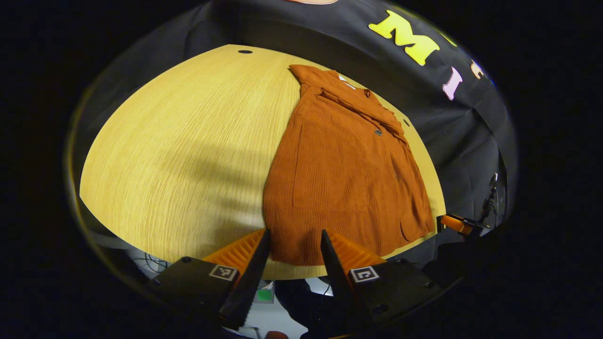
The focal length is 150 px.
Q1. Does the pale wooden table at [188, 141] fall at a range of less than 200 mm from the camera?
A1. Yes.

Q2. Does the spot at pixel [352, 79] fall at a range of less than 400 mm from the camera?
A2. No.

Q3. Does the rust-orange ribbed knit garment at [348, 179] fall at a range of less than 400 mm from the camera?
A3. Yes.

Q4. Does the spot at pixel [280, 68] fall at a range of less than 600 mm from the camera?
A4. Yes.

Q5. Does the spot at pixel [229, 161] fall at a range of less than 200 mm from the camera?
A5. Yes.

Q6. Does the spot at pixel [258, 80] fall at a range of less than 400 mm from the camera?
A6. Yes.

